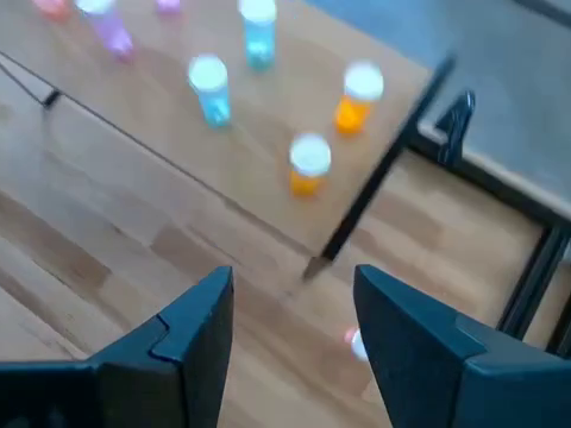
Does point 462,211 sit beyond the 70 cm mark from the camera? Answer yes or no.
no
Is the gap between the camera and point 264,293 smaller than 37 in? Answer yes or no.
yes
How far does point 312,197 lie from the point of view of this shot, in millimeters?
about 314 mm
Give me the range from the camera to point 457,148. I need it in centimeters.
about 46.1 cm
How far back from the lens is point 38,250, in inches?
about 17.1 in
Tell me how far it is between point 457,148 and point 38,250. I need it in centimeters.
about 50.6 cm
